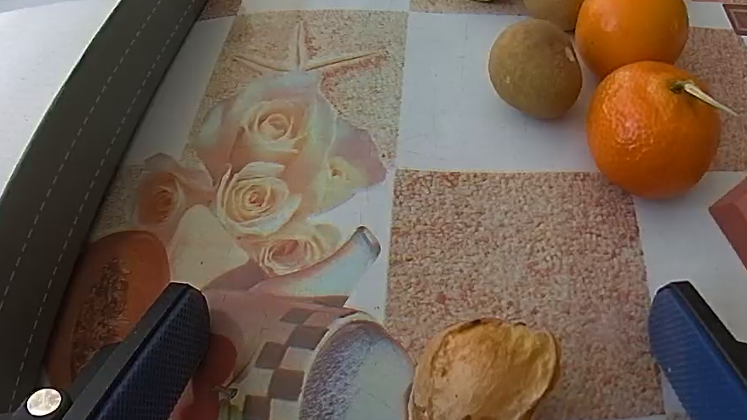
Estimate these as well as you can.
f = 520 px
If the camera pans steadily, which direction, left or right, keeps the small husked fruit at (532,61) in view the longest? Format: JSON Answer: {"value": "right"}
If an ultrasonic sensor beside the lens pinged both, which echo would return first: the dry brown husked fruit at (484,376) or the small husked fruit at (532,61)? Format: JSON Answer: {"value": "the dry brown husked fruit"}
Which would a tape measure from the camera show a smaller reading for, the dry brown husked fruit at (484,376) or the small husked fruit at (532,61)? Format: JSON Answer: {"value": "the dry brown husked fruit"}
